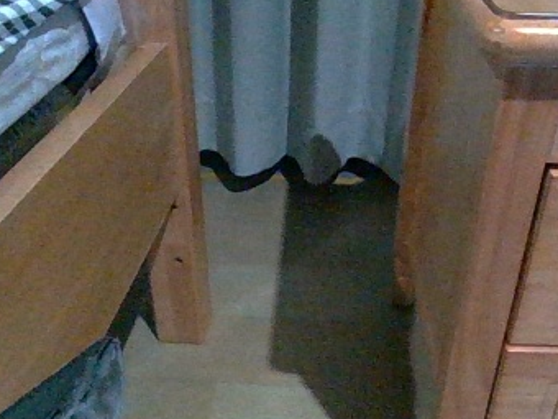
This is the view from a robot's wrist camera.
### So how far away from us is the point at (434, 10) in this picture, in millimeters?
650

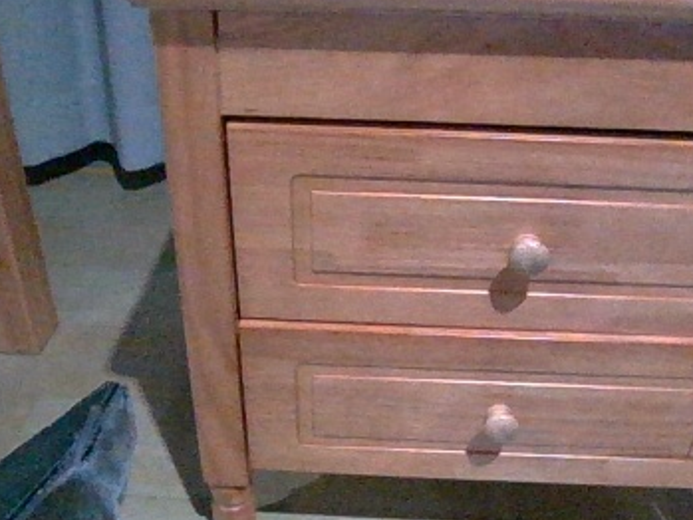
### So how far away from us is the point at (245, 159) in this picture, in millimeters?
457

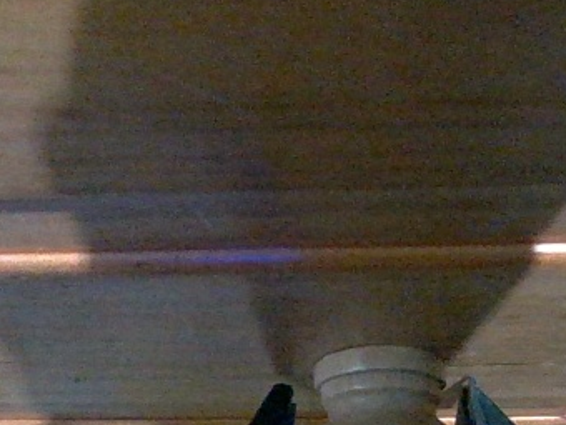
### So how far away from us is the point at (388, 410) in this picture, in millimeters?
82

